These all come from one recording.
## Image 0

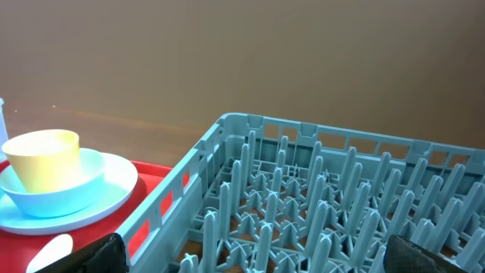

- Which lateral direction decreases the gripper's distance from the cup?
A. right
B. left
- B. left
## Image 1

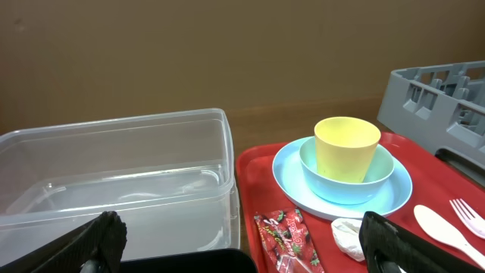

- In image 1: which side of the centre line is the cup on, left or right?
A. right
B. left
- A. right
